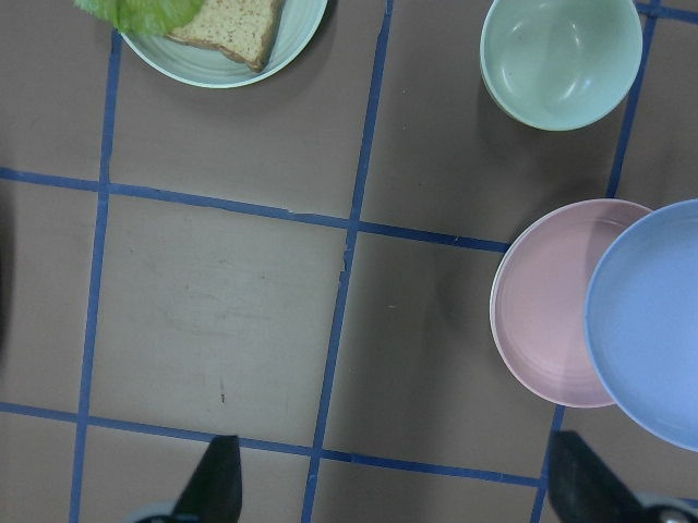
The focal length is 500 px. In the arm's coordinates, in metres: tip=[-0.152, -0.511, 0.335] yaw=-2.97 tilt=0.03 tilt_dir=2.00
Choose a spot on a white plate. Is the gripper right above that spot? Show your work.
White plate: at (200, 68)
Going straight down, the gripper lands at: (362, 274)
Offset right in the picture ~ -0.148 m
Offset up in the picture ~ 0.195 m
Picture right, in the arm's axes = (cos(yaw), sin(yaw)) = (cos(-2.97), sin(-2.97)) = (-0.985, -0.171)
Picture up, in the arm's axes = (-sin(yaw), cos(yaw)) = (0.171, -0.985)
Move = offset right * picture right + offset up * picture up = -0.148 * (-0.985, -0.171) + 0.195 * (0.171, -0.985) = (0.179, -0.167) m
New position = tip + move = (-0.152, -0.511) + (0.179, -0.167) = (0.027, -0.678) m
Length of the move = sqrt(0.179**2 + (-0.167)**2) = 0.245 m
Lined up (within 0.02 m)? 0.245 >= 0.02, so no
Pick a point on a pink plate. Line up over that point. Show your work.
Pink plate: at (543, 272)
Going straight down, the gripper lands at: (362, 274)
Offset right in the picture ~ 0.178 m
Offset up in the picture ~ 0.001 m
Picture right, in the arm's axes = (cos(yaw), sin(yaw)) = (cos(-2.97), sin(-2.97)) = (-0.985, -0.171)
Picture up, in the arm's axes = (-sin(yaw), cos(yaw)) = (0.171, -0.985)
Move = offset right * picture right + offset up * picture up = 0.178 * (-0.985, -0.171) + 0.001 * (0.171, -0.985) = (-0.175, -0.031) m
New position = tip + move = (-0.152, -0.511) + (-0.175, -0.031) = (-0.327, -0.542) m
Length of the move = sqrt((-0.175)**2 + (-0.031)**2) = 0.178 m
Lined up before moving (within 0.02 m)? 0.178 >= 0.02, so no
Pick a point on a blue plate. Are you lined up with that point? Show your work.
Blue plate: at (640, 309)
Going straight down, the gripper lands at: (362, 274)
Offset right in the picture ~ 0.252 m
Offset up in the picture ~ -0.027 m
Picture right, in the arm's axes = (cos(yaw), sin(yaw)) = (cos(-2.97), sin(-2.97)) = (-0.985, -0.171)
Picture up, in the arm's axes = (-sin(yaw), cos(yaw)) = (0.171, -0.985)
Move = offset right * picture right + offset up * picture up = 0.252 * (-0.985, -0.171) + (-0.027) * (0.171, -0.985) = (-0.253, -0.016) m
New position = tip + move = (-0.152, -0.511) + (-0.253, -0.016) = (-0.405, -0.527) m
Length of the move = sqrt((-0.253)**2 + (-0.016)**2) = 0.254 m
Lined up (within 0.02 m)? 0.254 >= 0.02, so no
